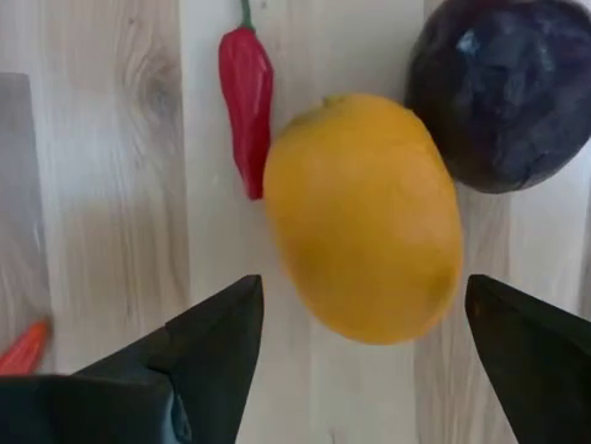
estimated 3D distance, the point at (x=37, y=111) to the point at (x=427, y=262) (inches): 4.9
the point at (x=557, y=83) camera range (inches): 4.1
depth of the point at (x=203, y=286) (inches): 5.7
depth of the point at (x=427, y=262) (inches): 4.1
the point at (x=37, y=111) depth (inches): 5.0
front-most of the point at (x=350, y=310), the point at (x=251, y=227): point at (x=350, y=310)
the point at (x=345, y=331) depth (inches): 4.6
